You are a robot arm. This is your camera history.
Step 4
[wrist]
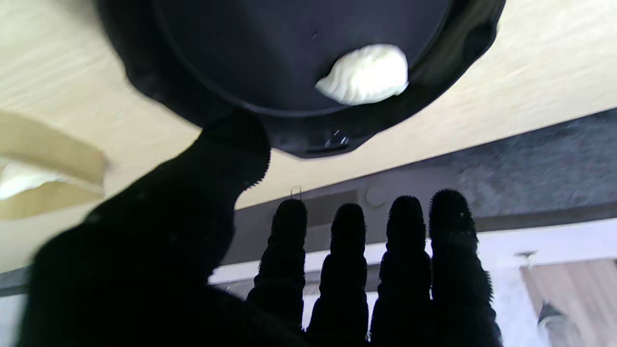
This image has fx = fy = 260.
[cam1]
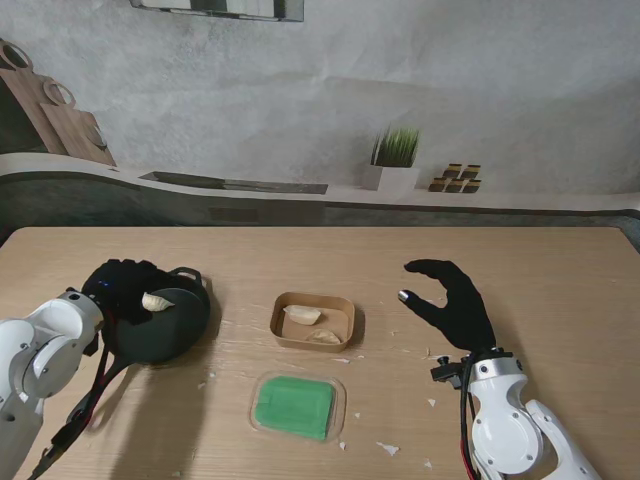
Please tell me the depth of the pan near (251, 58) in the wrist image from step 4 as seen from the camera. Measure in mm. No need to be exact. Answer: 188 millimetres
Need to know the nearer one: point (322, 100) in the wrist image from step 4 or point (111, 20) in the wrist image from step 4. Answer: point (111, 20) in the wrist image from step 4
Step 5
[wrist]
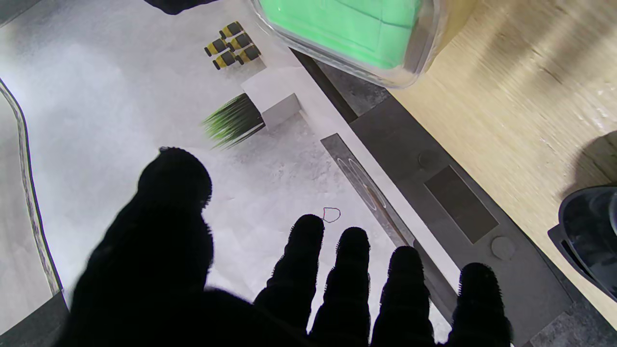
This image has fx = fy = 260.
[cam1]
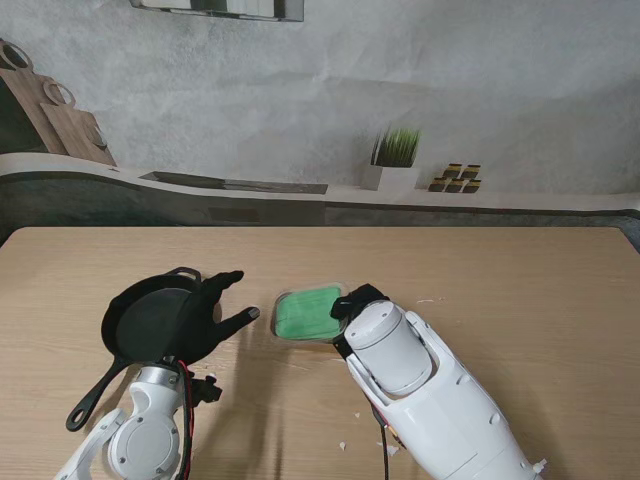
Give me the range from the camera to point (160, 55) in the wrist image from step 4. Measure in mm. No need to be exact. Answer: 159 millimetres
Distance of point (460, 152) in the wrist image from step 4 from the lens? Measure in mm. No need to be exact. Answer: 429 millimetres
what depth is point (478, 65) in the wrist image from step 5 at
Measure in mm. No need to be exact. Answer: 203 millimetres
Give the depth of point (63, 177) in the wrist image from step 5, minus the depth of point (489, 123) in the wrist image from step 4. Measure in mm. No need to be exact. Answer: 245 millimetres
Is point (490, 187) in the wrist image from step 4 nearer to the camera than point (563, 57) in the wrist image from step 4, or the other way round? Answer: point (563, 57) in the wrist image from step 4
